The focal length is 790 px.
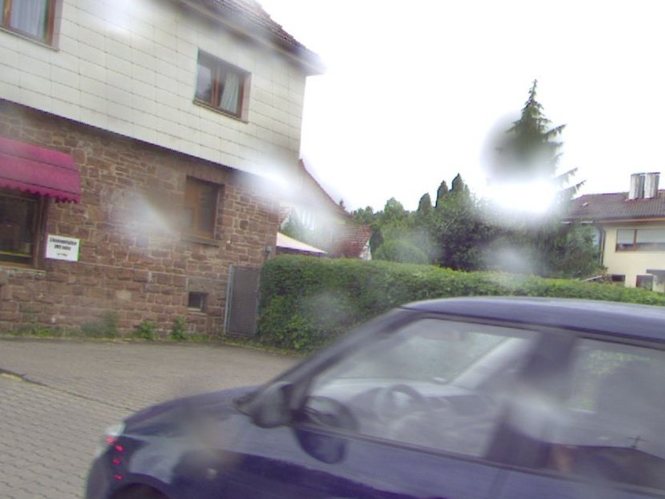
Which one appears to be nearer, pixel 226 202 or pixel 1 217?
pixel 226 202

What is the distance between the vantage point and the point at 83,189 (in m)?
15.9

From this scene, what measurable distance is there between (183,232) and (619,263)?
34.5 metres

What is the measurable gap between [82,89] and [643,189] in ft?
137

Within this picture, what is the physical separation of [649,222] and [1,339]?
38.9 m

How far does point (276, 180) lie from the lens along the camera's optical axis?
1944 cm

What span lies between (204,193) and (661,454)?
16660 millimetres

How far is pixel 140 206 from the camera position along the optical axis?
1688 centimetres

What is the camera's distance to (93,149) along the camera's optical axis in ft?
52.8

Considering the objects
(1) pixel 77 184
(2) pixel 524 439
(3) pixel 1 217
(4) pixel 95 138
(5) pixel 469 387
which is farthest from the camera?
(3) pixel 1 217

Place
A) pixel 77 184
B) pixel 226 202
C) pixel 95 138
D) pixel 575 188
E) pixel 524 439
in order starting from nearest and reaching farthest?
1. pixel 524 439
2. pixel 77 184
3. pixel 95 138
4. pixel 226 202
5. pixel 575 188

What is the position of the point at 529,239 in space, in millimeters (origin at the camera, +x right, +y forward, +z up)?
(7030, 27402, 386)

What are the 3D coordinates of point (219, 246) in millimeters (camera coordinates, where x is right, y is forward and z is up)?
(-2441, 18540, 23)

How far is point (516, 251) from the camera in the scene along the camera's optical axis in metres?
22.5

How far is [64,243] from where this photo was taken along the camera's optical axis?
51.2 ft

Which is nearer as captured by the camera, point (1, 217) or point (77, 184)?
point (77, 184)

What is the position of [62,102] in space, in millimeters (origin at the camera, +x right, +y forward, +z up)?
(-4632, 15265, 2439)

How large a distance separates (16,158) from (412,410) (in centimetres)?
1246

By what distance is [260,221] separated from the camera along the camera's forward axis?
19.5 m

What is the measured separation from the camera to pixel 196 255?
18.0 m

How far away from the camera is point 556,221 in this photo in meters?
26.4

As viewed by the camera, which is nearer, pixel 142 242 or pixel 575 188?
pixel 142 242

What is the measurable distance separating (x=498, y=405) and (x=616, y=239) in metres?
45.8
